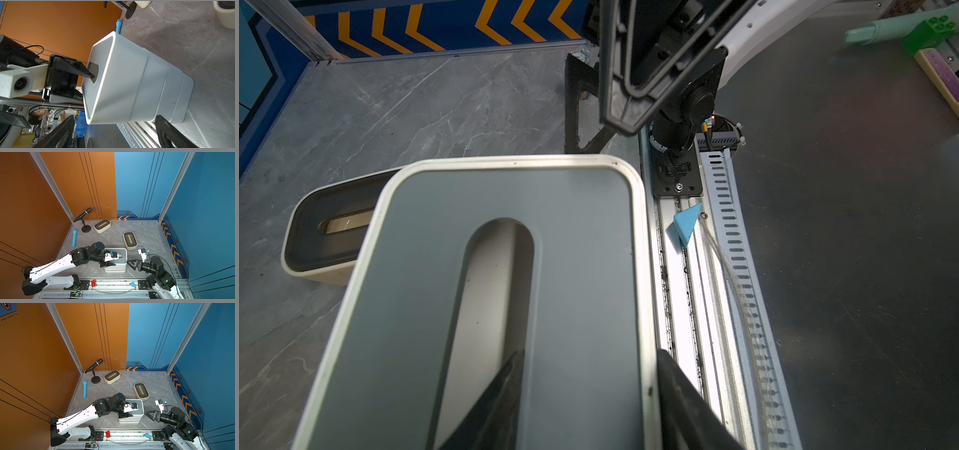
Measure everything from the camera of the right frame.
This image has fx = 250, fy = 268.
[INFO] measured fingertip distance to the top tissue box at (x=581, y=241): 0.044 meters
